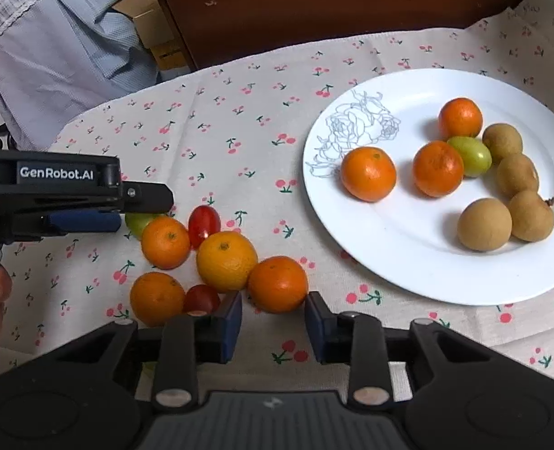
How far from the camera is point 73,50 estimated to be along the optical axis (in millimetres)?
461

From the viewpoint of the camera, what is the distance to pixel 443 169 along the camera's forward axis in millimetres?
168

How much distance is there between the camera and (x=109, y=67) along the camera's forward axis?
52.6 cm

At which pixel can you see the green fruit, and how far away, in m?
(137, 225), 0.214 m

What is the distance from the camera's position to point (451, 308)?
14.9cm

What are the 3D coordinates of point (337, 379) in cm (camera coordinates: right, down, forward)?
(2.8, 7.3, 14.5)

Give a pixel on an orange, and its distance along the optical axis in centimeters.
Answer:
(277, 285), 15.5 centimeters

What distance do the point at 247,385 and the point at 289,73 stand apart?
0.273 meters

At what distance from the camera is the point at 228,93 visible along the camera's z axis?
0.310m

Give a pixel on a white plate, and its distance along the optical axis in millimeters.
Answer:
(412, 242), 169 millimeters

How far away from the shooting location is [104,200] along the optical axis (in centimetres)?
13.8

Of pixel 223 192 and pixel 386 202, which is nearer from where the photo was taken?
pixel 386 202

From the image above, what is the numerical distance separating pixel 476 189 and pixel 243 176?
6.25 inches

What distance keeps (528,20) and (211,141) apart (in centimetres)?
34.6

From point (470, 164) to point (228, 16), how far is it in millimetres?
334

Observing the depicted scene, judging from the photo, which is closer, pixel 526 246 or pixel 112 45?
pixel 526 246

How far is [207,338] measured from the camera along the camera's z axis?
0.095m

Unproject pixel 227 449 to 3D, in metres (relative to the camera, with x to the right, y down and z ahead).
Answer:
(-0.008, 0.035, 0.044)

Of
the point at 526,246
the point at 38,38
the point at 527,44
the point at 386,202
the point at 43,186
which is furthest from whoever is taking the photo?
the point at 38,38

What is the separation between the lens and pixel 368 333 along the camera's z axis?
0.280ft
